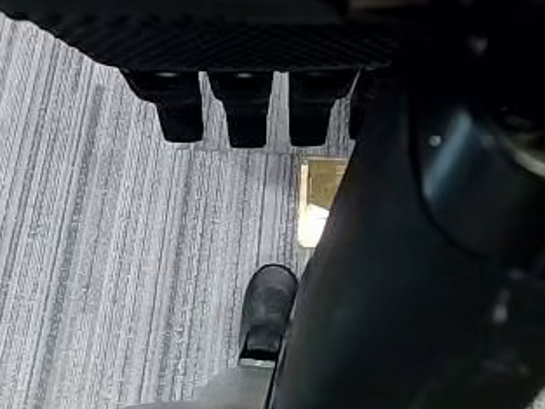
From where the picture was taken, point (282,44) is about 74 millimeters away.
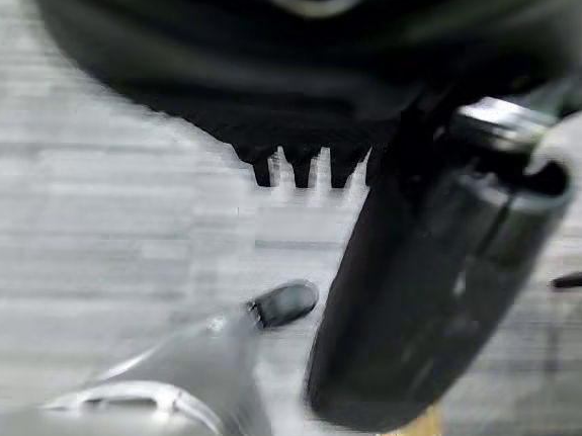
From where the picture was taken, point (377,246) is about 59 millimeters away.
